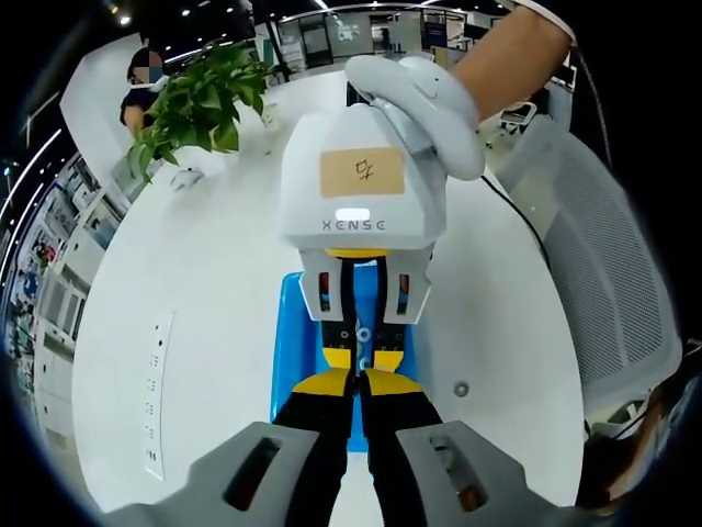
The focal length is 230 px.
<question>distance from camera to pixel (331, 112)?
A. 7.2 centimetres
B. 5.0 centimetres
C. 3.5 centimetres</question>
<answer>A.</answer>
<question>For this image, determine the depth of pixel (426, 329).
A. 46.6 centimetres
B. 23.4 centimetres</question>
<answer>B.</answer>
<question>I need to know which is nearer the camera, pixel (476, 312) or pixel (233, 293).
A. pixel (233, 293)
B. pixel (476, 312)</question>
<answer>B.</answer>
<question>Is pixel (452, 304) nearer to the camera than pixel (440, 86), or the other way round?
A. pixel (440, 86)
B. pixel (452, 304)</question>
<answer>A.</answer>
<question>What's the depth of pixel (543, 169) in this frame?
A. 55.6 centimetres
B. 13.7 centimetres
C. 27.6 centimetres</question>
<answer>C.</answer>
